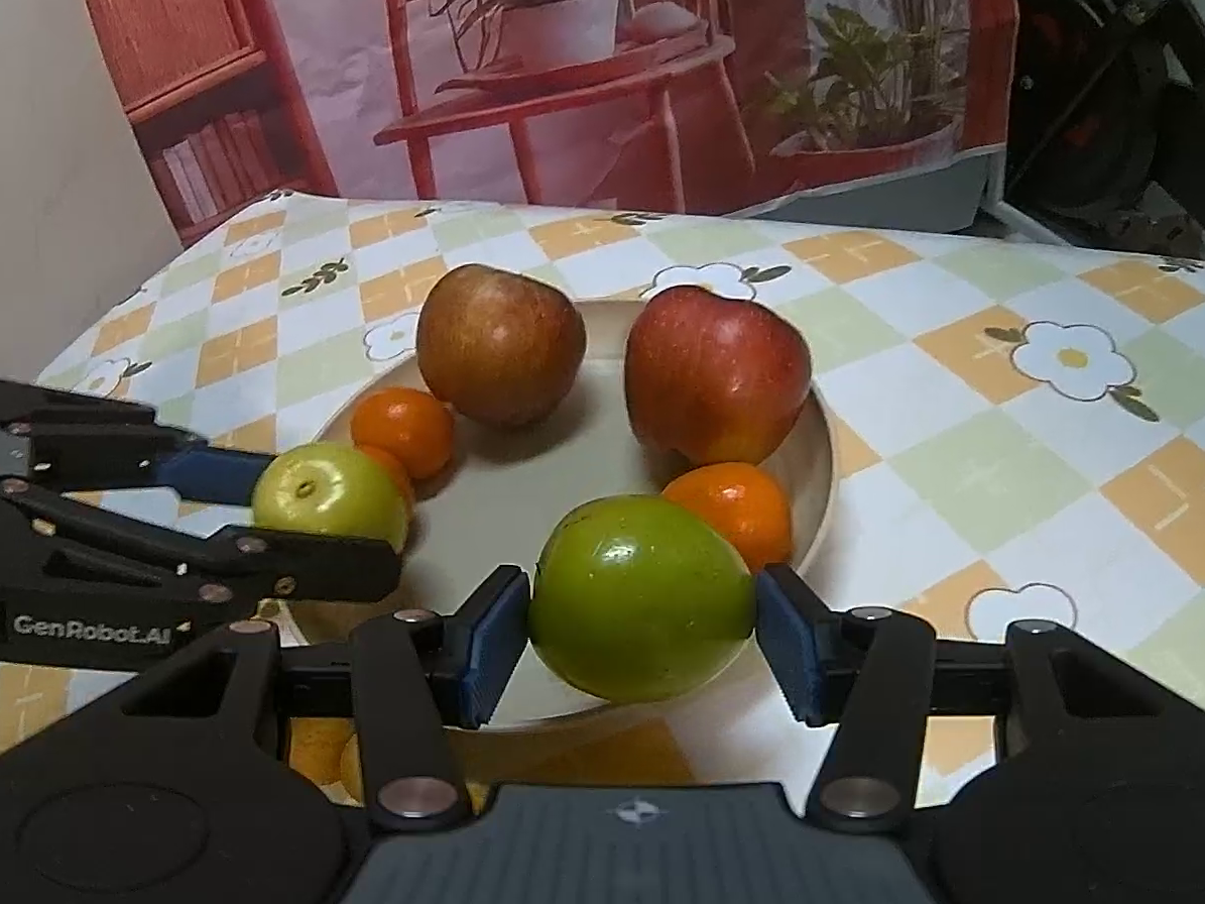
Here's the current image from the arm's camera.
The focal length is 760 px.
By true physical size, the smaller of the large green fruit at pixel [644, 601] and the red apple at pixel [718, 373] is the large green fruit.
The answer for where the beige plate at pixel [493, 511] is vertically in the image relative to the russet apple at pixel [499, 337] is down.
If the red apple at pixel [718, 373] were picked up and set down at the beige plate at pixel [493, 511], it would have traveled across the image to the left.
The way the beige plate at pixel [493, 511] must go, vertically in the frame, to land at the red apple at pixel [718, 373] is up.
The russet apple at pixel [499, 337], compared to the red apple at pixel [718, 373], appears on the left side in the image.
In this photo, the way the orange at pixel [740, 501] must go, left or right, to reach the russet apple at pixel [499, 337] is left.
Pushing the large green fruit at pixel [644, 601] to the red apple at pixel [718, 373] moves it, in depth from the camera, farther
